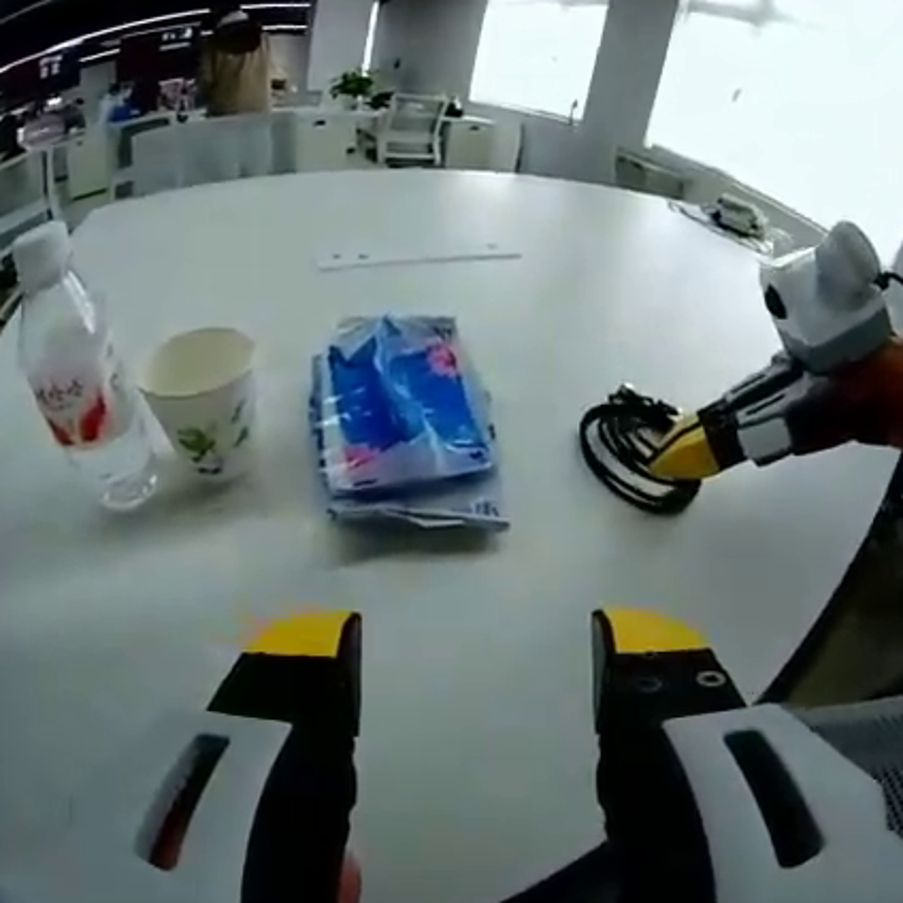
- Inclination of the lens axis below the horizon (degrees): 45
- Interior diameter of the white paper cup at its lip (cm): 6
